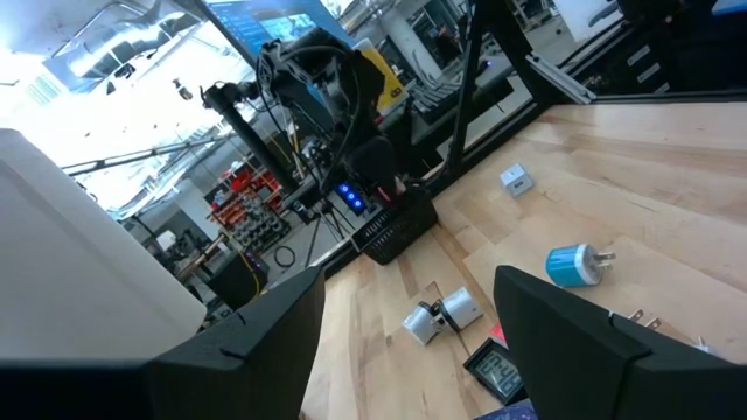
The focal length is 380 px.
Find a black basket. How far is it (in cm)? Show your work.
Position in the image: (398, 225)
Opposite edges: (365, 253), (430, 197)
Span in the image = √((430 - 365)² + (253 - 197)²) = 86 px
Actual span ≈ 13.9 cm
Depth = focal length · actual span / span in the image = 380 · 13.9 / 86 = 61.4 cm
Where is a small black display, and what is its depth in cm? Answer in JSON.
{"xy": [488, 365], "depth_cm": 30.4}
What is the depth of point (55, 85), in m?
3.304
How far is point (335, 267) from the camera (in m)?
0.790
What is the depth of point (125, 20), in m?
3.336
